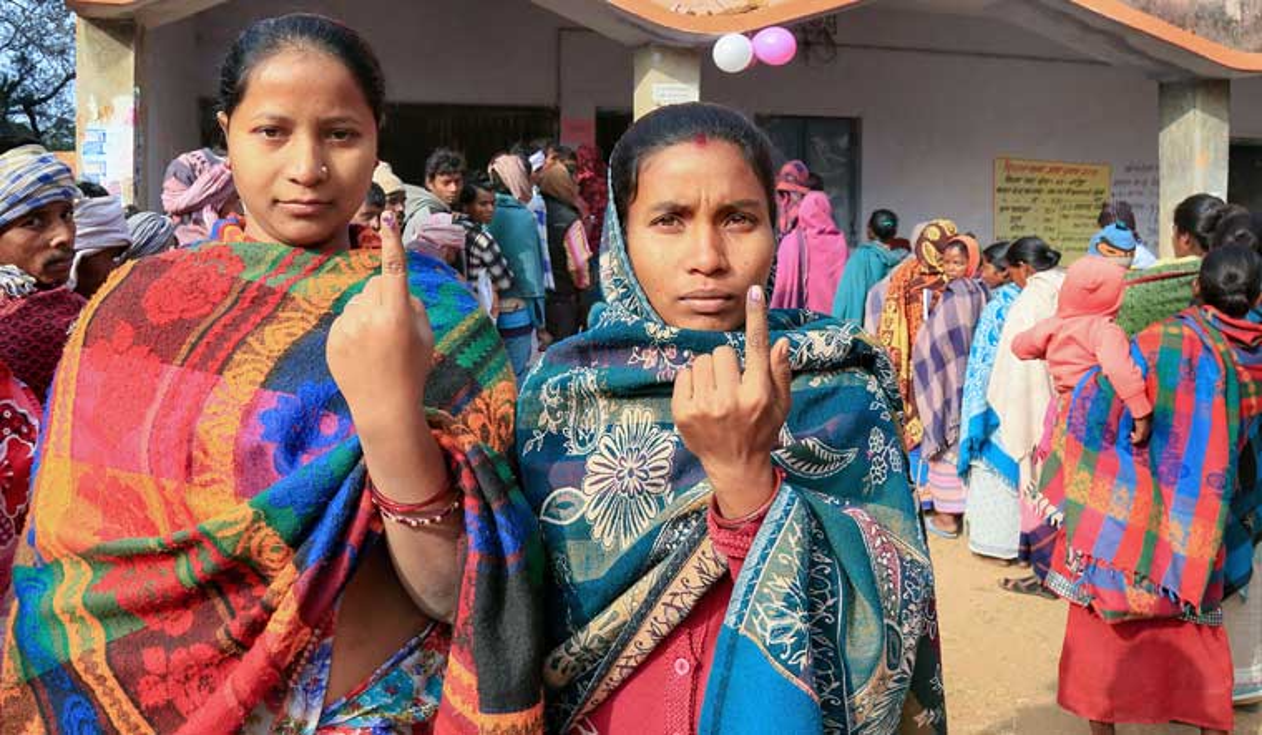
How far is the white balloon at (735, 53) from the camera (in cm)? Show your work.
Endpoints: (711, 53), (754, 53)
True size ≈ 31.9 cm
Apparent size = 754 − 711 = 43 px
Focal length ≈ 1170 px
Depth = focal length × true size ÷ apparent size = 1170 × 31.9 ÷ 43 = 868.0 cm
